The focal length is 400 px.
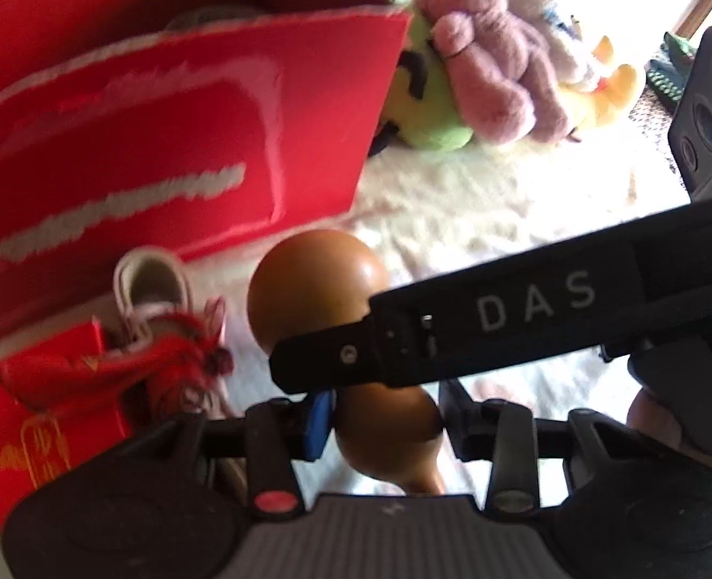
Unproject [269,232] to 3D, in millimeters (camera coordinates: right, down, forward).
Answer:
(-47, -31, 216)

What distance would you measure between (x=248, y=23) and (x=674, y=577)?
16.7 centimetres

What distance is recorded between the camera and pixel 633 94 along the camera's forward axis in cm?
27.2

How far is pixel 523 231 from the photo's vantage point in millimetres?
258

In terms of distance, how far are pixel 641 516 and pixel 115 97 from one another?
16.9 centimetres

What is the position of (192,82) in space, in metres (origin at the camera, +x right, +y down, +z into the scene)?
(-0.056, -0.068, 0.114)

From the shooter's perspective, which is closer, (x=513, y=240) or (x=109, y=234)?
(x=109, y=234)

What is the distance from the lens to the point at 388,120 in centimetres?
25.8

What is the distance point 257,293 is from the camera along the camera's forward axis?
133 millimetres

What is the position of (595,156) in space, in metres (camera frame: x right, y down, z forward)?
(0.232, -0.131, 0.328)

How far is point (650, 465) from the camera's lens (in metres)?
0.057

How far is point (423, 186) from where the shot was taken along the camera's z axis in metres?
0.260

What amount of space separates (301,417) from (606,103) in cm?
36.4

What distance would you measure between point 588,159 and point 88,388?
1.339 ft

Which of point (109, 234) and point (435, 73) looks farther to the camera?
point (435, 73)

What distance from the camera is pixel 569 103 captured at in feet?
0.894

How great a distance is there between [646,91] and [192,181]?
1184mm

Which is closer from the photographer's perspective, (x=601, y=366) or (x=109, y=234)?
(x=109, y=234)

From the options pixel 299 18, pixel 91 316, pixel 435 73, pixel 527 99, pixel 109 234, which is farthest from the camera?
pixel 435 73

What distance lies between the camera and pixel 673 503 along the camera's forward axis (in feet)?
0.151

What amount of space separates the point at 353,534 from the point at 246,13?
1.049 ft

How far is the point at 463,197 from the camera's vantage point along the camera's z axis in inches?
10.30

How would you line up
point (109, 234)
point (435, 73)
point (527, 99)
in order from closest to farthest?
point (109, 234)
point (527, 99)
point (435, 73)
